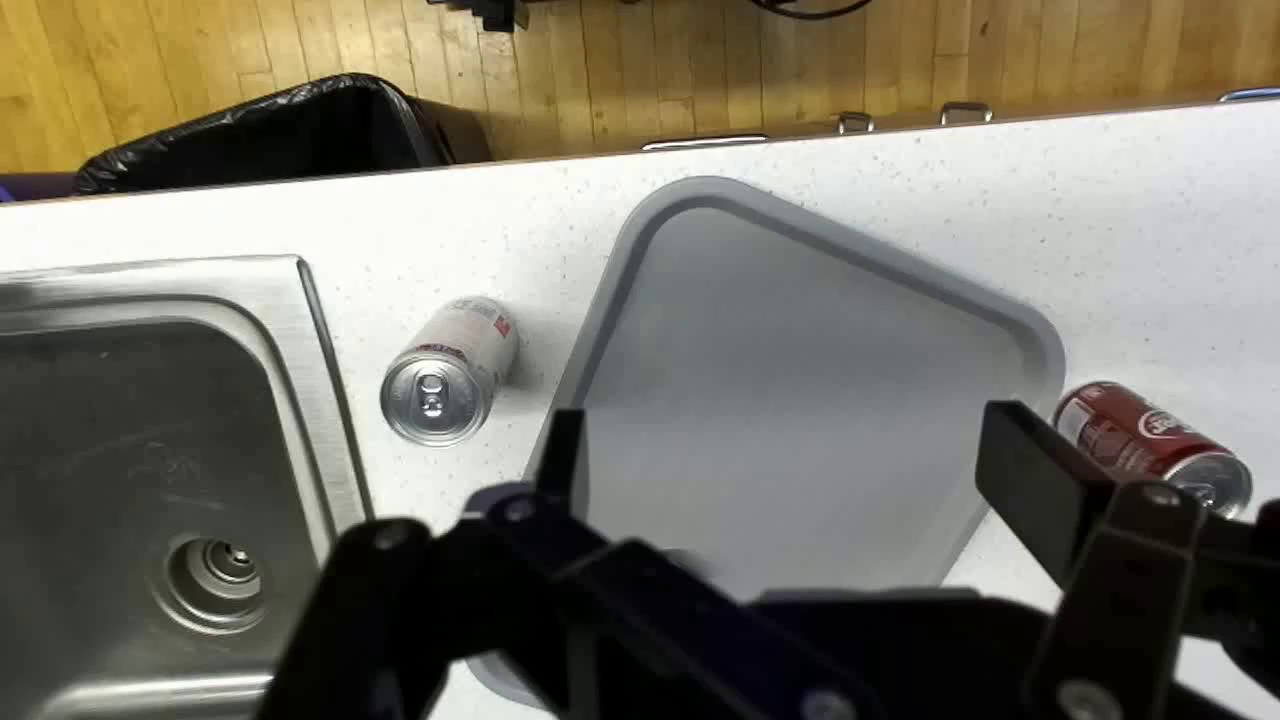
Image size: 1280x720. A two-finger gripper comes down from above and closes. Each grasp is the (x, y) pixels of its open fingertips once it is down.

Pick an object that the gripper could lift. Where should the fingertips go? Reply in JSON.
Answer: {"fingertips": [[387, 340], [506, 417]]}

